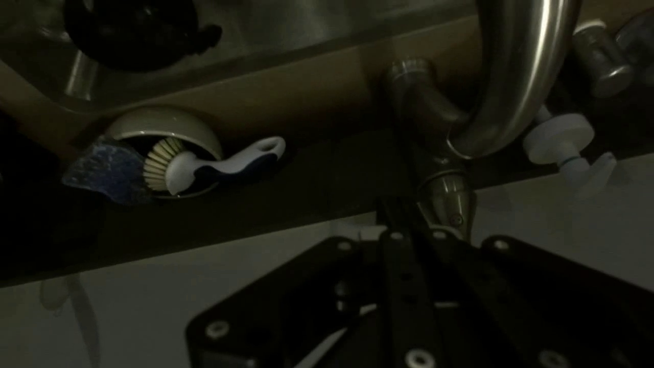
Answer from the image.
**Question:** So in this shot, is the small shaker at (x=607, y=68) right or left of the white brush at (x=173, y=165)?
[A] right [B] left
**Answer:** [A] right

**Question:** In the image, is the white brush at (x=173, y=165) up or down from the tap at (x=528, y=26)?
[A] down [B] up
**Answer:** [A] down

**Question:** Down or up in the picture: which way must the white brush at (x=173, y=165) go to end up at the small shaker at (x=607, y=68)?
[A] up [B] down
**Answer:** [A] up

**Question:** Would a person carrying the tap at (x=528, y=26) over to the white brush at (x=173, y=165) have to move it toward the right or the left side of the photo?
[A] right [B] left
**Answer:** [B] left

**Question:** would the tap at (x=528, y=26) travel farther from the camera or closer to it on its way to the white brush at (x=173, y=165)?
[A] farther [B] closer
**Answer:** [A] farther

